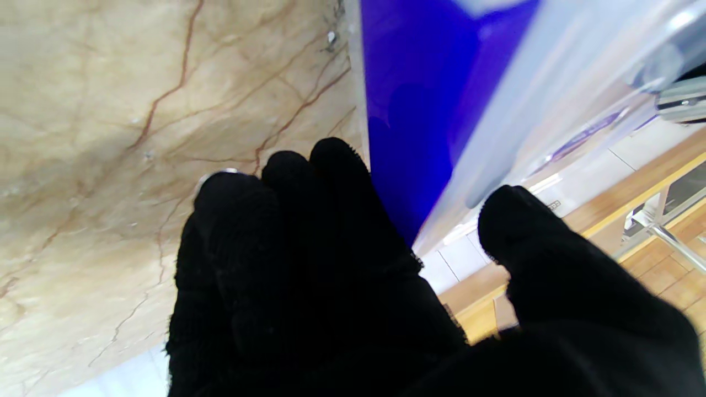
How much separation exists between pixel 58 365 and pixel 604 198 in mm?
705

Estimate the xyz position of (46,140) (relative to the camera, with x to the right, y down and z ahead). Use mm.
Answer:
(-93, -18, 90)

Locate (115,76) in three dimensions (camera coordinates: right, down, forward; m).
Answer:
(-0.068, -0.035, 0.085)

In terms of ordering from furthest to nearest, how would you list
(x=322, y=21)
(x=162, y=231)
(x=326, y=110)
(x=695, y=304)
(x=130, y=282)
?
(x=695, y=304)
(x=130, y=282)
(x=162, y=231)
(x=326, y=110)
(x=322, y=21)

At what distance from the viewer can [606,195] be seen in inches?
18.31

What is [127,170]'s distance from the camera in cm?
11.6

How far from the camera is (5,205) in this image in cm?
10.2

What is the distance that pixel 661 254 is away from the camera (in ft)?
1.350

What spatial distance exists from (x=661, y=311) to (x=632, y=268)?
1.570ft

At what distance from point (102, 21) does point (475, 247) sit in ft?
1.503

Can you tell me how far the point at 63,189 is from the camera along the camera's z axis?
0.109 meters

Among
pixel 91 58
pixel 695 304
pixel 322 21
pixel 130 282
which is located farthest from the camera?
pixel 695 304

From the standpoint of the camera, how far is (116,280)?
0.612 ft

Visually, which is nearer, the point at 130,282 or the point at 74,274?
the point at 74,274

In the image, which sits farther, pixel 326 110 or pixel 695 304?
pixel 695 304

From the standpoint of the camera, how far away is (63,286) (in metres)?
0.163

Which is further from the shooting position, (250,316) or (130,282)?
(130,282)

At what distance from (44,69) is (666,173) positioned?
2.297ft

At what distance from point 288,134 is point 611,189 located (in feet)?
1.789

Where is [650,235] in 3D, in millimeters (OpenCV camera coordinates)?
(428, 54, 426)

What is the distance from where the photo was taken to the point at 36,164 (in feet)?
0.312

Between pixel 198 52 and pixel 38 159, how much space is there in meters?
0.062

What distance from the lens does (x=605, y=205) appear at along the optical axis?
45.7cm
